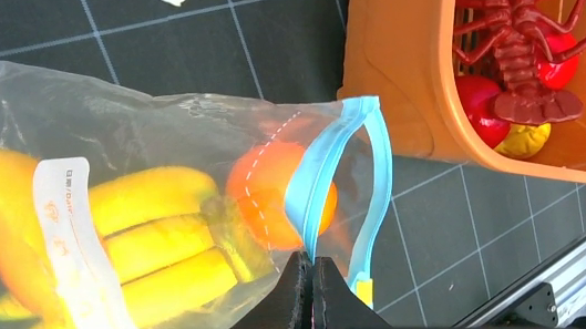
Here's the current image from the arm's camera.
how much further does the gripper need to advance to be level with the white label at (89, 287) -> 41 mm
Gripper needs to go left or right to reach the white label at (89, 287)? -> left
